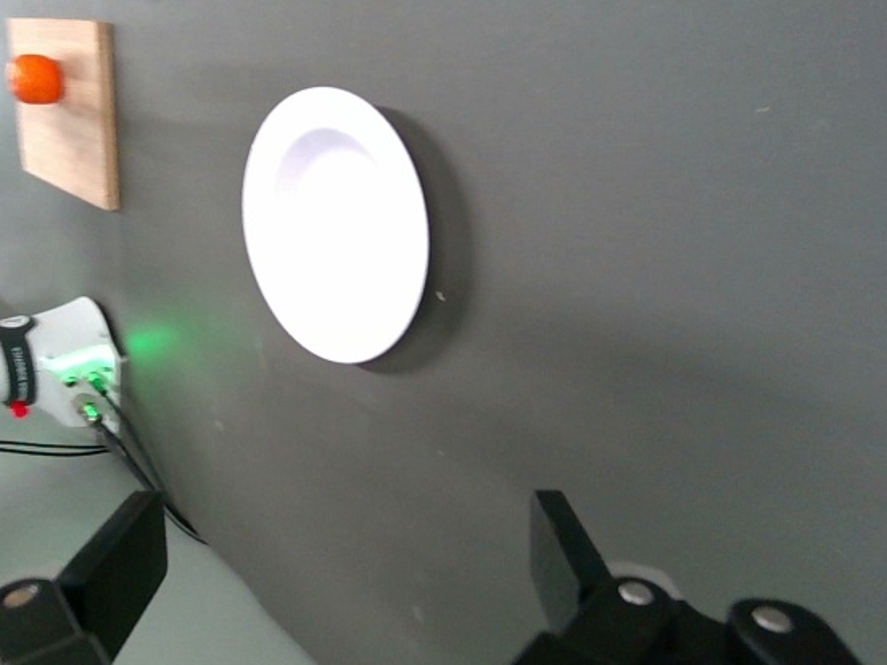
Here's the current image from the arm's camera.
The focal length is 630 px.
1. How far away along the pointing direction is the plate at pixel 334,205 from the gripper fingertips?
Something like 37.2 centimetres.
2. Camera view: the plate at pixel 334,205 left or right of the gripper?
Confirmed: left.
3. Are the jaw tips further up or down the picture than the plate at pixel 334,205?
In the picture, the jaw tips appear further down.
